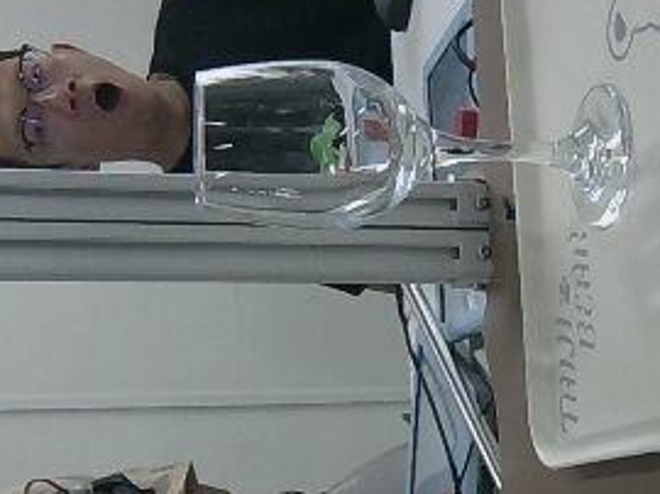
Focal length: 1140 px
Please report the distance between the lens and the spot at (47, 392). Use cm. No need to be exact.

That's 258cm.

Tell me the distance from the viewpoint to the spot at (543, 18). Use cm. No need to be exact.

65cm from the camera.

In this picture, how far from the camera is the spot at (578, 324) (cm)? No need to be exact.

It's roughly 59cm from the lens.

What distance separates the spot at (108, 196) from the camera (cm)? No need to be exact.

It's about 70cm away.

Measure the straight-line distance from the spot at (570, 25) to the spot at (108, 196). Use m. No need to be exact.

Just about 0.29m.

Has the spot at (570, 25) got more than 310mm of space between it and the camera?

yes

